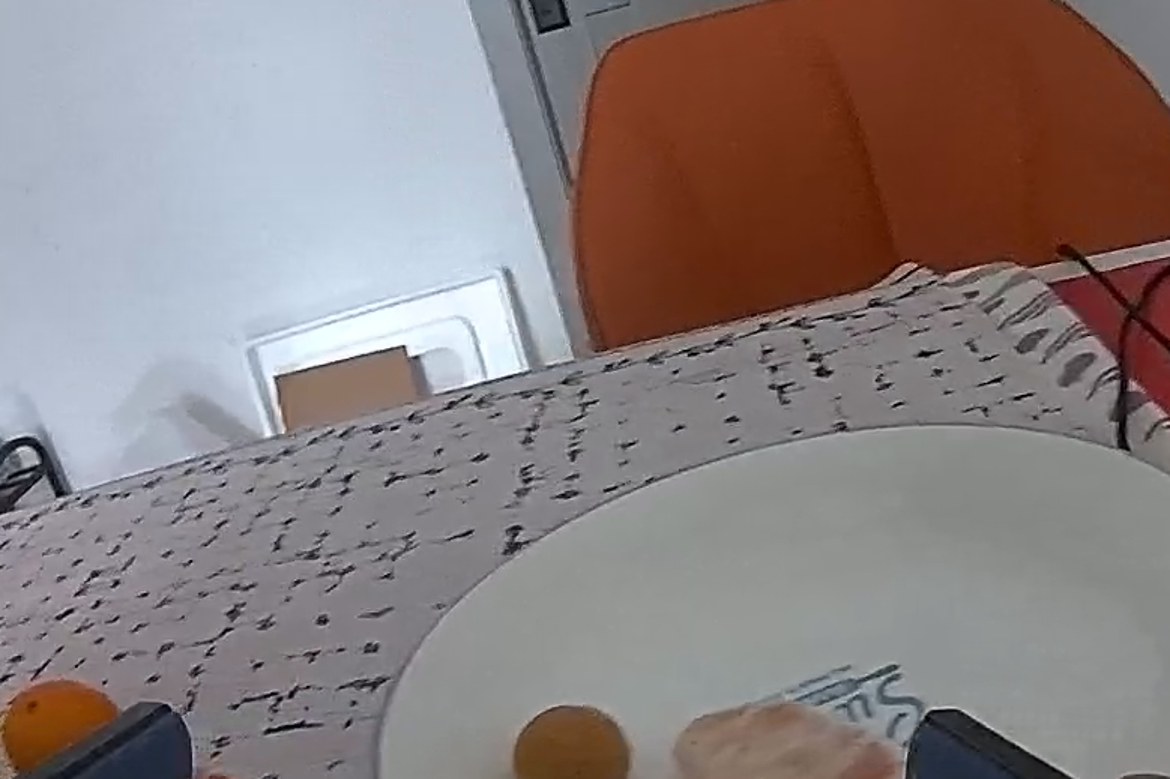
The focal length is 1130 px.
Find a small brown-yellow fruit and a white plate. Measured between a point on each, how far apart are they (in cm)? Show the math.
Small brown-yellow fruit: at (572, 752), depth ≈ 25.2 cm
White plate: at (1056, 590), depth ≈ 26.4 cm
Offset across the image ≈ 12.8 cm
Depth offset = 26.4 - 25.2 = 1.2 cm
Straight-line distance = √(offset across the image² + depth offset²) = √(12.8² + 1.2²) = 12.9 cm
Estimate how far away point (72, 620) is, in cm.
46.2
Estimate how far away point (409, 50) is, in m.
1.682
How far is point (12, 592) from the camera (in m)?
0.519
